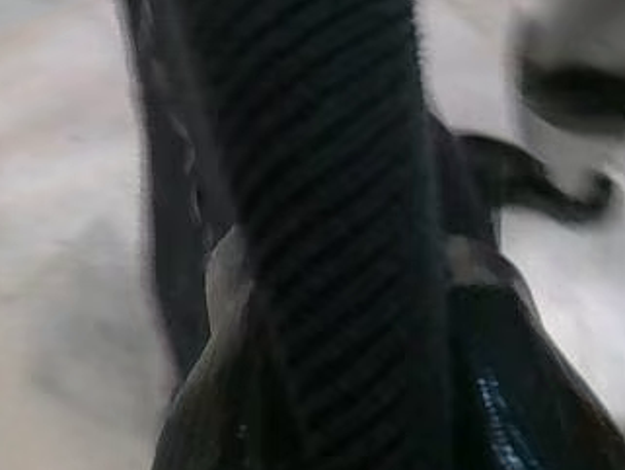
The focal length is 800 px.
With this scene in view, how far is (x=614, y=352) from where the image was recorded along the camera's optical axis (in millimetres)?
803

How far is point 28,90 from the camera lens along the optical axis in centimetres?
84.6

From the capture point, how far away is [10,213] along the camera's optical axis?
0.819 m

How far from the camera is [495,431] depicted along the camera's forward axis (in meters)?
0.060

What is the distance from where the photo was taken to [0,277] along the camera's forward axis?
2.650 feet

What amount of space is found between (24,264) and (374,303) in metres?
0.813

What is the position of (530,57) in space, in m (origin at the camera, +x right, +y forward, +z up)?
(0.140, 0.506, 0.114)

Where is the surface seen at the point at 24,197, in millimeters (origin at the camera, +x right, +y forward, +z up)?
(-304, 823, 39)

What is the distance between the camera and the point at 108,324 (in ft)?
2.640

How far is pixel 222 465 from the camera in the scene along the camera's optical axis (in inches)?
2.46

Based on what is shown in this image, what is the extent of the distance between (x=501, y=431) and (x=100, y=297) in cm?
78.6

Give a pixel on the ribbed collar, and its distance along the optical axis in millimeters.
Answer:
(300,156), 56 millimeters

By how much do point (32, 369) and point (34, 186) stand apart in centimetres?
18.9

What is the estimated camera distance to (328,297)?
0.189 ft
